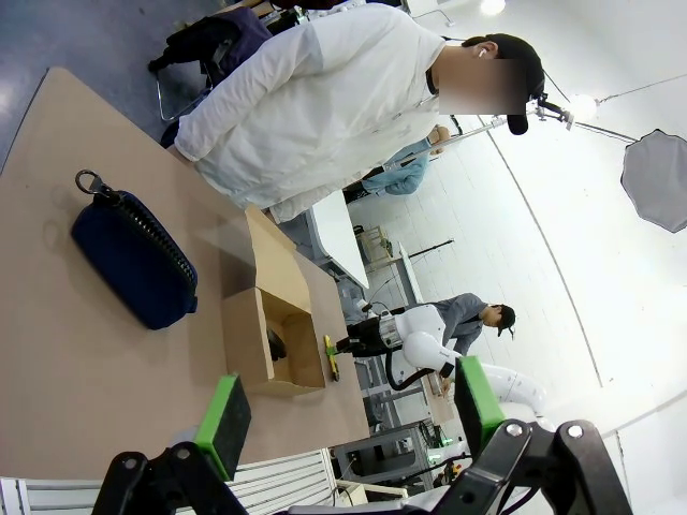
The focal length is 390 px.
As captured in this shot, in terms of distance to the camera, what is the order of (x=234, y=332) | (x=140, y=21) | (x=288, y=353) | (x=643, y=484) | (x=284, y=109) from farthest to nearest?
(x=643, y=484) > (x=140, y=21) > (x=288, y=353) > (x=284, y=109) > (x=234, y=332)

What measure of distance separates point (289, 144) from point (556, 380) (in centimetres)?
397.1

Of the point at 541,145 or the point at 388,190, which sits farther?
the point at 541,145

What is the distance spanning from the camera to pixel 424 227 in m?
4.74

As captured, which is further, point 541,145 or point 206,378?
point 541,145

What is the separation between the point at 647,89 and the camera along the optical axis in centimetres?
343.9

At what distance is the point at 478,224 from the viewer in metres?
4.49

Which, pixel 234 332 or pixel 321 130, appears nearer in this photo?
pixel 234 332

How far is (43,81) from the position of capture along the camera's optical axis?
0.42 meters

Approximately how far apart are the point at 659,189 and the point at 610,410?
267.2cm

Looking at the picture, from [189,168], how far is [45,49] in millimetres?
1545

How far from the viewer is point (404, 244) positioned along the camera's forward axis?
475.8cm

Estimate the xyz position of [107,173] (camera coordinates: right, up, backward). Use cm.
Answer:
(-38.2, 14.4, -53.5)

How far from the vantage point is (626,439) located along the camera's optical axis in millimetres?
3010

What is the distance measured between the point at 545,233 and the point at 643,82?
8.157ft

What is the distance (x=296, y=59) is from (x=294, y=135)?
0.18 m

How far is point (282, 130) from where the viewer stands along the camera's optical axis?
821mm

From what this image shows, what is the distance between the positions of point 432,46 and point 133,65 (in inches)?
86.42

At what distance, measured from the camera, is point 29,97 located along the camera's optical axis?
1.20m

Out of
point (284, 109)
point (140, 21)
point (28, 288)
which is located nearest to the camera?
point (28, 288)

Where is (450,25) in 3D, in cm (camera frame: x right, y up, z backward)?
(149.1, 336.8, -465.9)

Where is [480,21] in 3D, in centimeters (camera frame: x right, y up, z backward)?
(194.3, 346.1, -460.4)

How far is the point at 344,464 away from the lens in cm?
268.6
